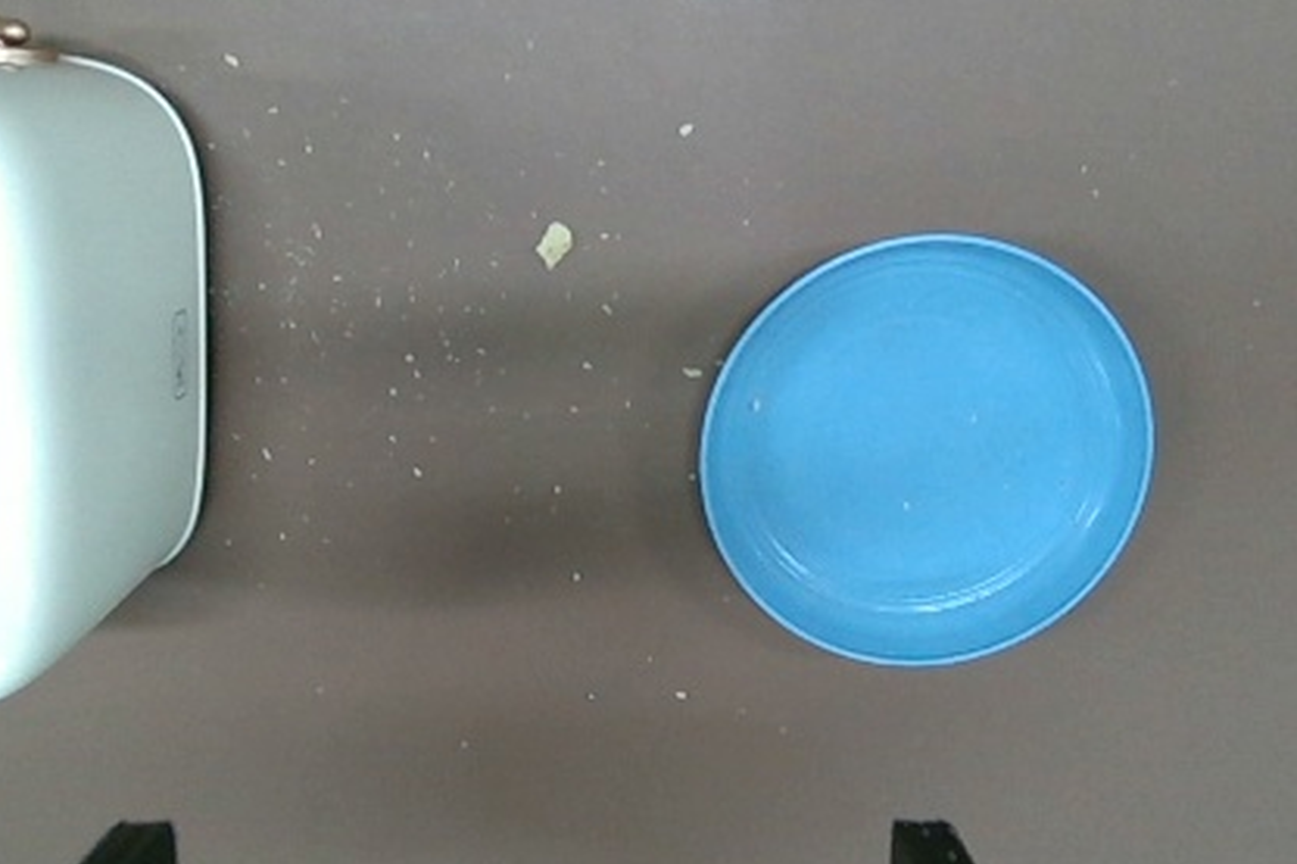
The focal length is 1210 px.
**Question:** Is the blue plate more than 10cm in width? Return a boolean.
**Answer:** true

**Question:** which is deeper the white toaster or the blue plate
**Answer:** The more distant is the blue plate.

**Question:** I need the actual distance from the blue plate at pixel x=927, y=450 to the white toaster at pixel x=17, y=394, not the on-screen one. Measure in cm.
**Answer:** Close to 37.1cm.

